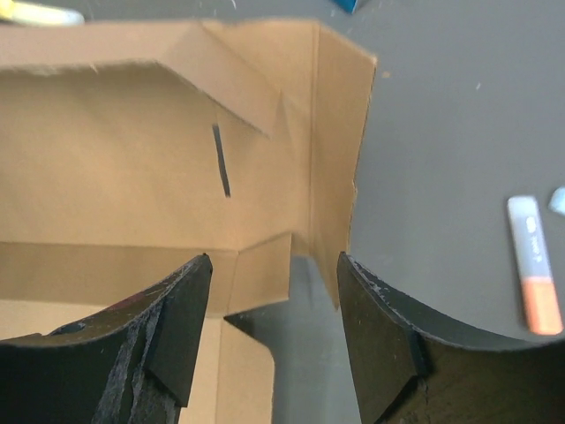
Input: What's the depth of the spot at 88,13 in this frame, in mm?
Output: It's roughly 383 mm from the lens.
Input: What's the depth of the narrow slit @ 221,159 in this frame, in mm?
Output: It's roughly 243 mm from the lens.
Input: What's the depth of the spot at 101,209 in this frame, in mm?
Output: It's roughly 285 mm from the lens.
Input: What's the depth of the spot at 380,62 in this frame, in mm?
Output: It's roughly 359 mm from the lens.
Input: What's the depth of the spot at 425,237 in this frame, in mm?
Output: It's roughly 314 mm from the lens.
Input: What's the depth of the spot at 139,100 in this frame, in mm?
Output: It's roughly 216 mm from the lens.
